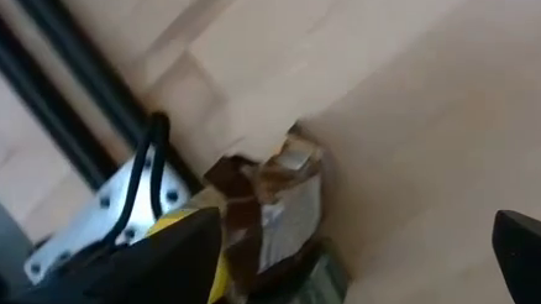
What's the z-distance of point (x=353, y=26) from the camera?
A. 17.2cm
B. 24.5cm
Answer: B
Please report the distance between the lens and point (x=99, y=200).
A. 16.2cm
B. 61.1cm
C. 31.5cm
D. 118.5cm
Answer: C
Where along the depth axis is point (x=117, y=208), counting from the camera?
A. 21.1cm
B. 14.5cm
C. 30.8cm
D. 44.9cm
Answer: C
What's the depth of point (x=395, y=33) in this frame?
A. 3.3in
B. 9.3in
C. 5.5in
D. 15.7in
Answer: B
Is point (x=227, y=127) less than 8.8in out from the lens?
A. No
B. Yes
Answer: A
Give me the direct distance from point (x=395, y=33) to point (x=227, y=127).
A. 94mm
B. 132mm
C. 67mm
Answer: B
